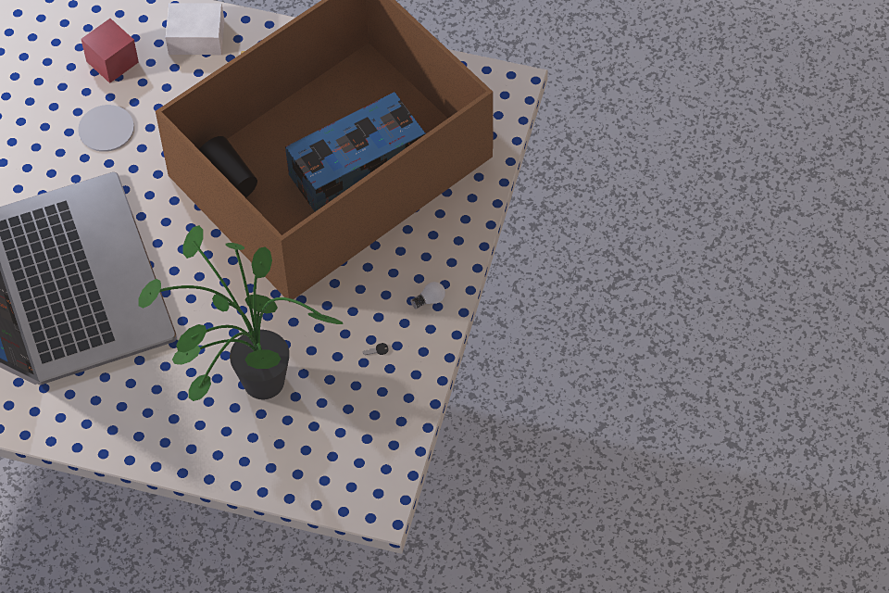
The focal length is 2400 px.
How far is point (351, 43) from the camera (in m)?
3.770
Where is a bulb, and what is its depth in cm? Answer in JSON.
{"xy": [429, 295], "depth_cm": 353.3}
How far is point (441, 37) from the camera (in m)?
4.617
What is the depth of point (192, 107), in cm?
358.4
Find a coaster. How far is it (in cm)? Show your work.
Location: (106, 128)
Edge pixels: (78, 133), (132, 122)
Apparent size = sqrt((132 - 78)**2 + (133 - 122)**2) = 55 px
Real size ~ 8.4 cm
Distance from the camera = focal length * real size / apparent size = 2400 * 8.4 / 55 = 366.5 cm
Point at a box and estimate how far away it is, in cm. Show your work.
Location: (194, 29)
Edge pixels: (167, 28), (223, 28)
Apparent size = 223 - 167 = 56 px
Real size ~ 8.9 cm
Distance from the camera = focal length * real size / apparent size = 2400 * 8.9 / 56 = 381.4 cm
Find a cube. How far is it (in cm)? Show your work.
Location: (109, 50)
Edge pixels: (94, 28), (125, 71)
Apparent size = sqrt((125 - 94)**2 + (71 - 28)**2) = 53 px
Real size ~ 8.2 cm
Distance from the camera = focal length * real size / apparent size = 2400 * 8.2 / 53 = 371.3 cm
